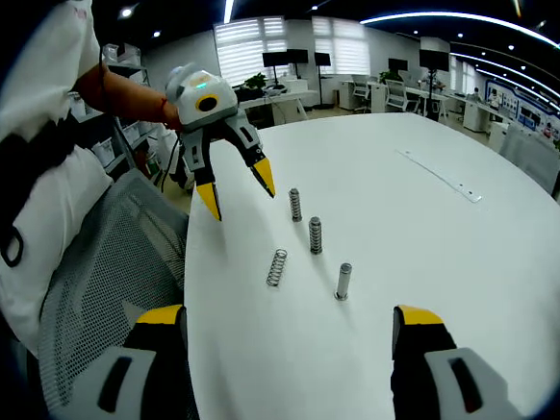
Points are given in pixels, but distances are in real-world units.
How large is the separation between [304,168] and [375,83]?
4222 mm

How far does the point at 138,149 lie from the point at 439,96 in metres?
4.919

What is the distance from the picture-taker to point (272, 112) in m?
2.751

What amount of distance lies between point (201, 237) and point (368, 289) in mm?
281

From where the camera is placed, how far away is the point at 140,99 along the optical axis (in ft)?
0.858

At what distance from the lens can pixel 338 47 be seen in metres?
3.692

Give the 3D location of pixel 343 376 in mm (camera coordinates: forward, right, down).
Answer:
(144, 61, 166)

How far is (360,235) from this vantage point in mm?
291

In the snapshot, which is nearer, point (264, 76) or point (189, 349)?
point (189, 349)

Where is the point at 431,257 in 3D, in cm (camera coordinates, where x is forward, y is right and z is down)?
(23.1, 22.1, 6.8)

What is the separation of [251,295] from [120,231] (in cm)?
23.7

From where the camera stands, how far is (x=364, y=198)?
363 millimetres

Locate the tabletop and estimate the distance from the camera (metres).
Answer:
[441, 265], 0.215 metres

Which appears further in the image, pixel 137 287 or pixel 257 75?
pixel 257 75

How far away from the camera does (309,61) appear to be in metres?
3.847

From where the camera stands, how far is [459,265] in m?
0.203

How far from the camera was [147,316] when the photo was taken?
80mm

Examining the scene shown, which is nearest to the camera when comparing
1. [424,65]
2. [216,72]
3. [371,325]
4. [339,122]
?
[371,325]
